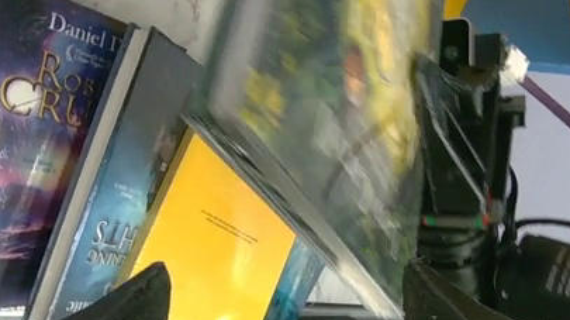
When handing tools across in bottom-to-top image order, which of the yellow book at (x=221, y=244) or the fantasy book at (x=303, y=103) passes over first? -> the yellow book
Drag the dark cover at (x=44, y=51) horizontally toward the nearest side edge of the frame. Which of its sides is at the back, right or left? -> right
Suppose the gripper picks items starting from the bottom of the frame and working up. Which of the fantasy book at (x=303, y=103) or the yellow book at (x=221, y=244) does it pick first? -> the yellow book
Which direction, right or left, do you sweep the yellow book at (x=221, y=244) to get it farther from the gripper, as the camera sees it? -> left
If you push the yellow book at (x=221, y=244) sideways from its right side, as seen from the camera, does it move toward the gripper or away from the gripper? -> away from the gripper
